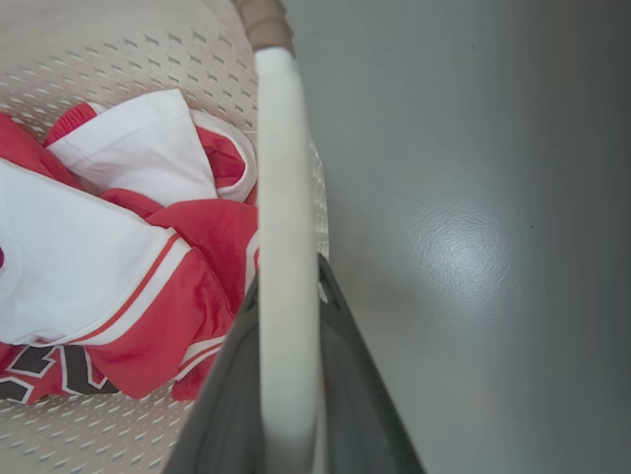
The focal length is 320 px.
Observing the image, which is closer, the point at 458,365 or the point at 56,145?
the point at 56,145

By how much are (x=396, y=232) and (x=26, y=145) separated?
9.18 inches

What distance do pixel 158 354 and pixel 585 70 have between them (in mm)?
306

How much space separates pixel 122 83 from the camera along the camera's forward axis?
165 millimetres

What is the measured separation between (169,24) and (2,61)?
0.091 m

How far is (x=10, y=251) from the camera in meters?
0.163

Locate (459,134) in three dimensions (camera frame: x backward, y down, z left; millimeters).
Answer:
(-217, -66, -93)

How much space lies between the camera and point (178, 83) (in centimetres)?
16.5

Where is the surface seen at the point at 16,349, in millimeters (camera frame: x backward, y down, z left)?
(-191, 76, 200)

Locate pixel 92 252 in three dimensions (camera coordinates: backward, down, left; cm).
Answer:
(-16.3, 0.8, 12.1)

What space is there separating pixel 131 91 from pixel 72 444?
218mm

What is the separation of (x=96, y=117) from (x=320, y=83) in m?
0.145

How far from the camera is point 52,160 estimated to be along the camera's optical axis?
0.558ft

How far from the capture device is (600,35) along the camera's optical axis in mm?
192

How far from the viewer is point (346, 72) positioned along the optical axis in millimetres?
224

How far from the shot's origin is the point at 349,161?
22.6cm

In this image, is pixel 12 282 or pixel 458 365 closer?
pixel 12 282

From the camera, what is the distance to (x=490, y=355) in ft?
0.744

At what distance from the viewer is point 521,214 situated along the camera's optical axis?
0.216 metres
